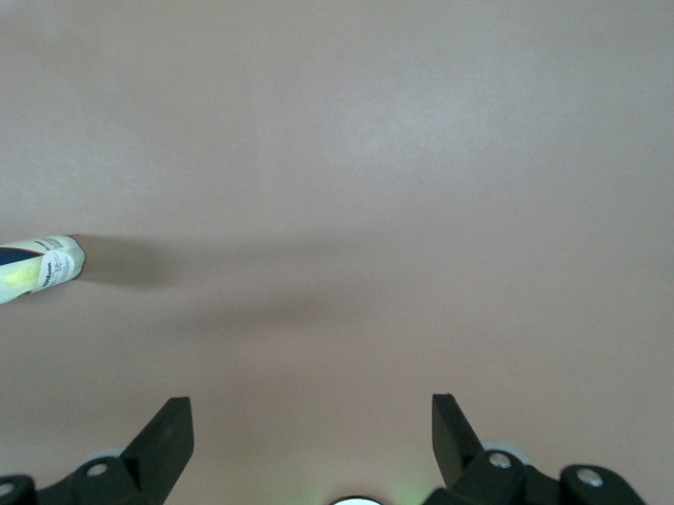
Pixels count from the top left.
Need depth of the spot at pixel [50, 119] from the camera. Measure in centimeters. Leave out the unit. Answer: 60
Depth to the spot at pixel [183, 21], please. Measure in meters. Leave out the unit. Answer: 0.57
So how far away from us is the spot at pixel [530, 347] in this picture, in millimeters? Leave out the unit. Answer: 637
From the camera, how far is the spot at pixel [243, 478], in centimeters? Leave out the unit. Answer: 71
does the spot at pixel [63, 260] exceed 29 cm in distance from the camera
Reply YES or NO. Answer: YES.
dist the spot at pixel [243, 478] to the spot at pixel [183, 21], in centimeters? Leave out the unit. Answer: 73
